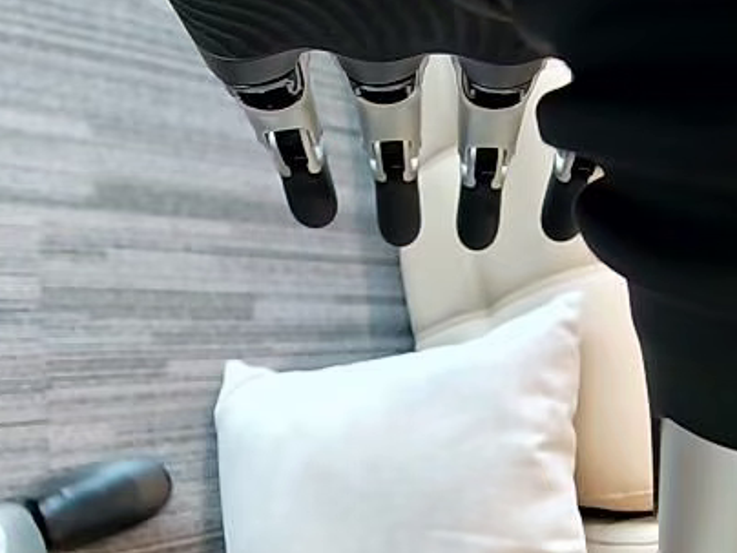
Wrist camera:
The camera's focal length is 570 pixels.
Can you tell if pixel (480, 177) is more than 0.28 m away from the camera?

no

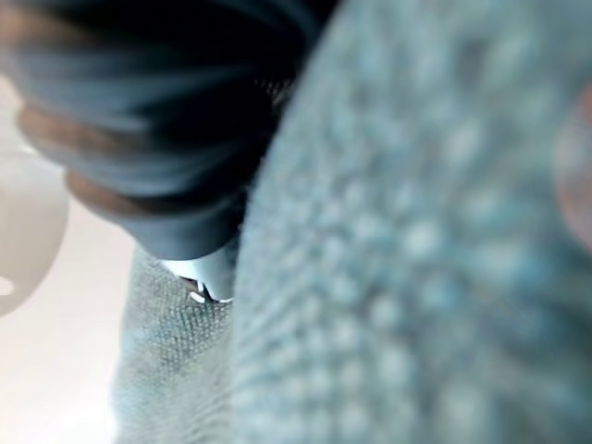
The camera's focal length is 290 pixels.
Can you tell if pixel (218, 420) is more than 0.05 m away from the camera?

yes

